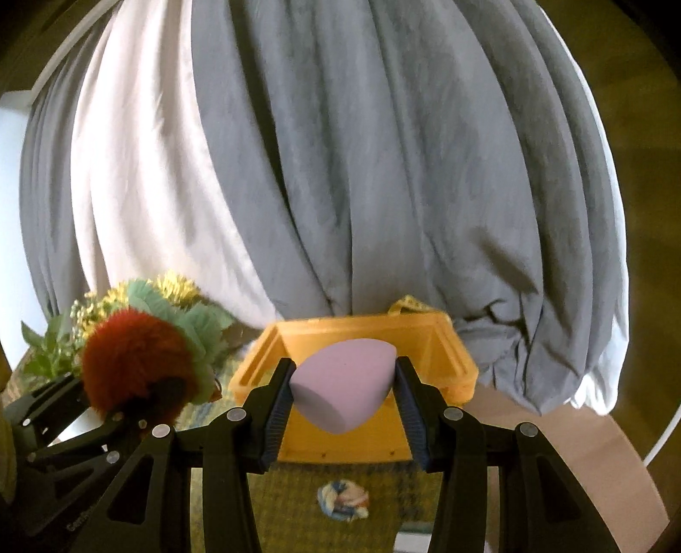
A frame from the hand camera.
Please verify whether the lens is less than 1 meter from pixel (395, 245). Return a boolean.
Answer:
True
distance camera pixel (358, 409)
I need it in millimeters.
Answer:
93
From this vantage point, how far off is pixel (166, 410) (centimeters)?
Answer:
10.1
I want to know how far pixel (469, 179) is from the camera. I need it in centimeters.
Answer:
32.4
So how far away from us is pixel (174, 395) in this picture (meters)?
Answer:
0.108
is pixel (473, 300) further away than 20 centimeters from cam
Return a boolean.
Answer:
True
